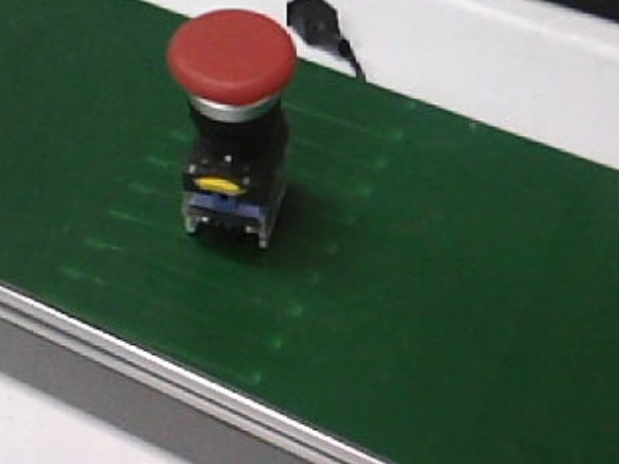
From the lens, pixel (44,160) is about 35 cm away.
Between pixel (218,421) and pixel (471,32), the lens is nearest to pixel (218,421).
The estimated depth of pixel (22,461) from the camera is 35 cm.
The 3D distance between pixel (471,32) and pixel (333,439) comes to 28 cm.
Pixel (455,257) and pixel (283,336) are 7 cm apart.
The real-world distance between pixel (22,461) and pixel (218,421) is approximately 9 cm.
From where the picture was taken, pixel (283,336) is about 31 cm away.
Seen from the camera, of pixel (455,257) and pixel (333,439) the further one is pixel (455,257).
